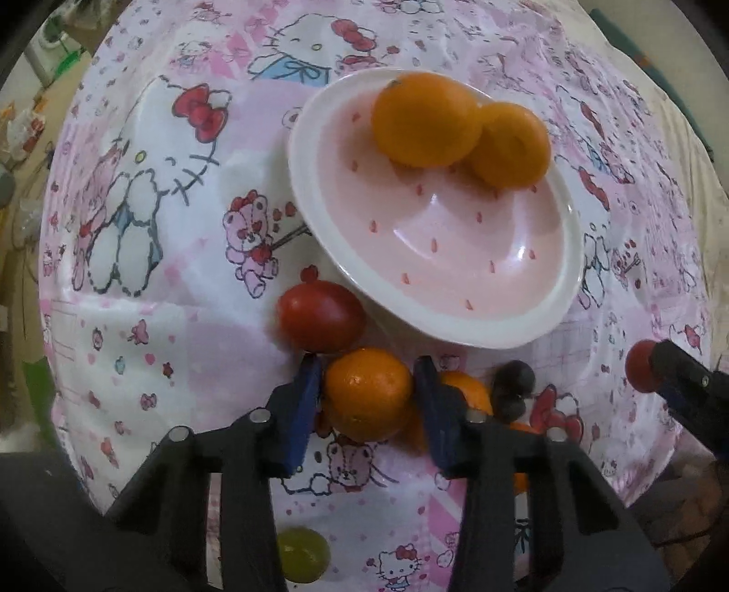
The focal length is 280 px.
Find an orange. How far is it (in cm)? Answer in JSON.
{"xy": [369, 386], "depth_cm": 10.2}
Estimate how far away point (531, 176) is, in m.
0.146
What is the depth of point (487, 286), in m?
0.154
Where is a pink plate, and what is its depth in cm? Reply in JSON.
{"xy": [460, 330], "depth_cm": 11.9}
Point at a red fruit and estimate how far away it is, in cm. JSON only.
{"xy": [320, 316], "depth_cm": 11.2}
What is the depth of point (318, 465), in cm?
11.6
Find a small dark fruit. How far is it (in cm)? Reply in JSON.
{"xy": [512, 386], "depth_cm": 13.7}
